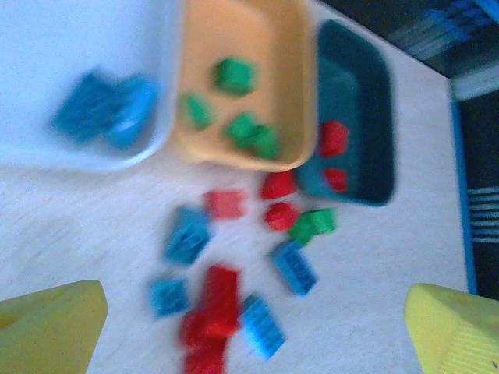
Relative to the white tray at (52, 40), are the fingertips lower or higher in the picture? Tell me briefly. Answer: In the picture, the fingertips appear lower than the white tray at (52, 40).
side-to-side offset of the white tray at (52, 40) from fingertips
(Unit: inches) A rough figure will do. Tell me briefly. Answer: 7 inches to the left, roughly.
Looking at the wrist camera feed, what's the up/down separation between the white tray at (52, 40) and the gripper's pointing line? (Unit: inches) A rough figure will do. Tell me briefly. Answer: A correction of 3 inches up.
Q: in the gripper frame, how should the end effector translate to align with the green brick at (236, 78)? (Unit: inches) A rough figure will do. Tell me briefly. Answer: Slide 1 inch to the left and 1 inch up.
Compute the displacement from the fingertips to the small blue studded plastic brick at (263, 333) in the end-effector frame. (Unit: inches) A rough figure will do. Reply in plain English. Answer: Roughly 0 inches to the right, 9 inches down and 6 inches forward.
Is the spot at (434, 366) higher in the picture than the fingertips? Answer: No.
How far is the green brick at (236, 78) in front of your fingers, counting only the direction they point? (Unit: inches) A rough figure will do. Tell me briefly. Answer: Around 11 inches forward.
